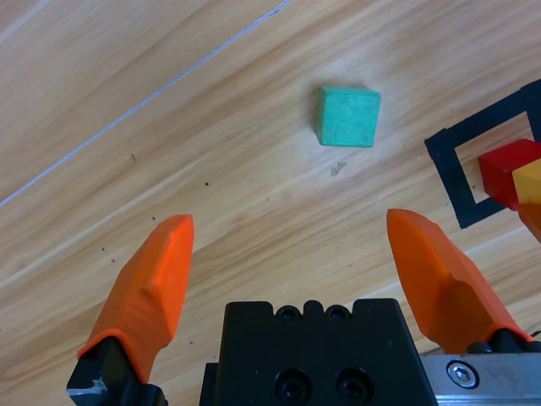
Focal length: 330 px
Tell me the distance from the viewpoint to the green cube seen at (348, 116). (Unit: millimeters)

244

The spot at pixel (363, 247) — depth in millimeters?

337

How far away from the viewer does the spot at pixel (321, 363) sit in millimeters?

64

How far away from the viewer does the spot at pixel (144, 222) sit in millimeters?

333

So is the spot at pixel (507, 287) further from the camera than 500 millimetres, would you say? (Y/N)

N

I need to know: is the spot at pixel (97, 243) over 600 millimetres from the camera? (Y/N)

N

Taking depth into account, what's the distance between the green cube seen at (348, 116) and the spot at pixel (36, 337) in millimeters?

441

